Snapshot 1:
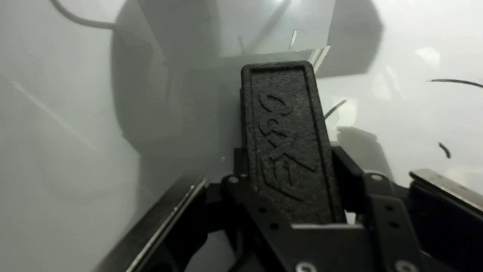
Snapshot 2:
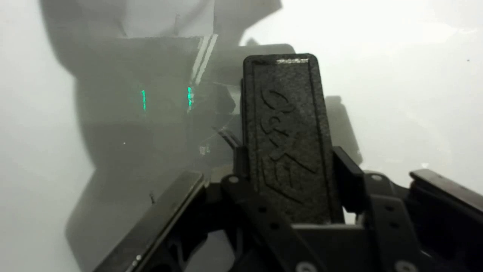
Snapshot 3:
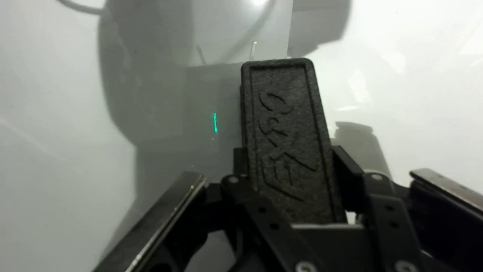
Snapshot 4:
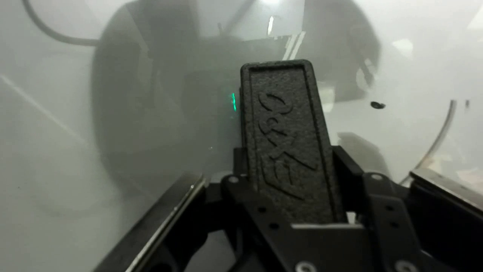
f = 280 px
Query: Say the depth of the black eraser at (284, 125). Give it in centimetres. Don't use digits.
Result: seventeen centimetres
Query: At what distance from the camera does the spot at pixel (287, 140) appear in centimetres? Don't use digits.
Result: sixteen centimetres
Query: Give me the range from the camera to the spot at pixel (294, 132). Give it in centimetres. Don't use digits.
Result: seventeen centimetres
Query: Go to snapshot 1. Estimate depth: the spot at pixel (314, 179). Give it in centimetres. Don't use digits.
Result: fifteen centimetres
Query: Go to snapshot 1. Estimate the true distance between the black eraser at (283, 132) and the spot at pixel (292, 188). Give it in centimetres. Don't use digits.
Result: four centimetres
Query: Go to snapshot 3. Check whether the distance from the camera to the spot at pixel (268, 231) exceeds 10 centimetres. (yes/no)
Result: no
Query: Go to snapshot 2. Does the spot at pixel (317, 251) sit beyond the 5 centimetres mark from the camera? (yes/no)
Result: yes
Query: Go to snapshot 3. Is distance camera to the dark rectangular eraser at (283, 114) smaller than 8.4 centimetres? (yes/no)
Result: no
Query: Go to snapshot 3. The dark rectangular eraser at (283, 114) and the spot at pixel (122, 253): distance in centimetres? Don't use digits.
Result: twelve centimetres
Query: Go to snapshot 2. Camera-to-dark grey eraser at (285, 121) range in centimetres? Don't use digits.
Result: seventeen centimetres
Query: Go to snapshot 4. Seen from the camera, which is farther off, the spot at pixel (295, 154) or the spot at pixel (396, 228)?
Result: the spot at pixel (295, 154)
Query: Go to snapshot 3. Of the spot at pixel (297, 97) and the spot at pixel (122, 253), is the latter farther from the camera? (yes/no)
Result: no
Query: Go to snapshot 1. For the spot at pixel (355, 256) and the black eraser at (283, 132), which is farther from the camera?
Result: the black eraser at (283, 132)
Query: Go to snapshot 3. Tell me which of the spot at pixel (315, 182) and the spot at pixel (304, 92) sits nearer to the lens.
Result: the spot at pixel (315, 182)
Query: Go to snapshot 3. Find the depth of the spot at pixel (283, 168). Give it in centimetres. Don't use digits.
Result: fifteen centimetres
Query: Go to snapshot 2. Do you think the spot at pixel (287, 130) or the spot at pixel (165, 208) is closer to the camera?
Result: the spot at pixel (165, 208)
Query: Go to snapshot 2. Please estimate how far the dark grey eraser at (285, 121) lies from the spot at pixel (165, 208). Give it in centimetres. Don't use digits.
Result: nine centimetres
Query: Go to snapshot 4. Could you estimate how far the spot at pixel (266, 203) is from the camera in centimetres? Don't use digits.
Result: ten centimetres
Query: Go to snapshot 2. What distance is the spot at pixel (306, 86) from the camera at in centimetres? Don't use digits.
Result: eighteen centimetres
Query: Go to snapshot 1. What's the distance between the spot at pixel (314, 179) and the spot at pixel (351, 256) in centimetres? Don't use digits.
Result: seven centimetres
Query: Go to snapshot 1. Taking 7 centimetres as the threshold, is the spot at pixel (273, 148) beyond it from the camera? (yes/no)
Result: yes
